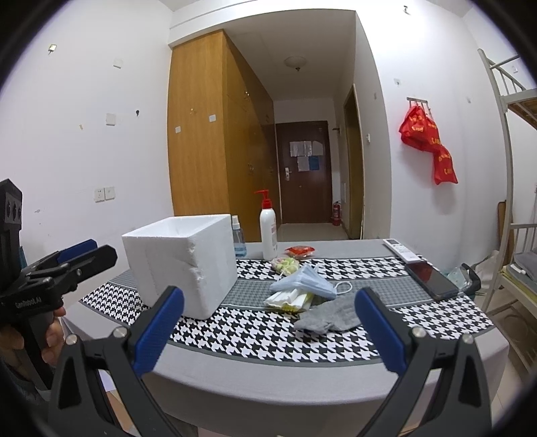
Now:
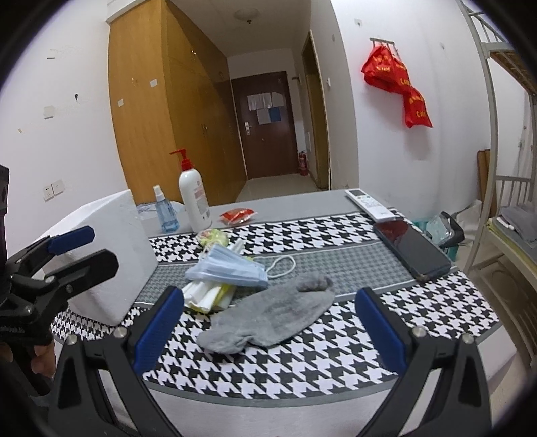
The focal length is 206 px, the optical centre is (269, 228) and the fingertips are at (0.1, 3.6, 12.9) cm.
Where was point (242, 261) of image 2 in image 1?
[320, 279]
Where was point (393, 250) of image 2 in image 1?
[419, 281]
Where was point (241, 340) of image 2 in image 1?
[327, 325]
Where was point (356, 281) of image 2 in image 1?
[393, 298]
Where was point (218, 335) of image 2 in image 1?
[312, 321]
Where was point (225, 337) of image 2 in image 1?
[316, 323]
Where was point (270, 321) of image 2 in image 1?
[340, 317]
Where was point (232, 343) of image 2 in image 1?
[322, 326]
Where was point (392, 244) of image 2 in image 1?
[418, 277]
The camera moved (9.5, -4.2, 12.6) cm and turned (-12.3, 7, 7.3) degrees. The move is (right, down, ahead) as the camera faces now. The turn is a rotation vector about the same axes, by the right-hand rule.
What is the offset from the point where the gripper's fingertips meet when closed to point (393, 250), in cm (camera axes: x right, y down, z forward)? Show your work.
Match in image 1: (419, 281)
Lens distortion: too large to triangulate
Depth: about 29.1 cm
Right of the camera: about 20.4 cm
Down from the camera: about 3.6 cm
From the fingertips = (right, down, depth) - fingertips = (20.4, 3.6, 29.1) - (0.1, 3.6, 12.9) = (20.3, 0.0, 16.2) cm
Between the fingers? no
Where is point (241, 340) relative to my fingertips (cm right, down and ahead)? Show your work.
Match in image 1: (327, 325)
Lens distortion: significant, but it mostly cancels in the depth
Corrected for the turn = (327, 325) rotated by (12.3, -7, -7.3) degrees = (306, 268)
Parallax in y = 268 - 340 = -72 px
Pixels from centre = 268 - 228 = 40 px
Depth = (focal length * move down - pixels from centre * move ahead) / parallax = (206 * (-4.2) - 40 * 12.6) / (-72) = (-865.2 - 504) / (-72) = -1369.2 / (-72) = 19.0 cm
Right of the camera: about -2.9 cm
Down from the camera: about 11.6 cm
From the fingertips = (right, down, depth) - fingertips = (-2.9, 11.6, 19.0) - (0.1, 3.6, 12.9) = (-3.0, 8.0, 6.1) cm
Between the fingers? no
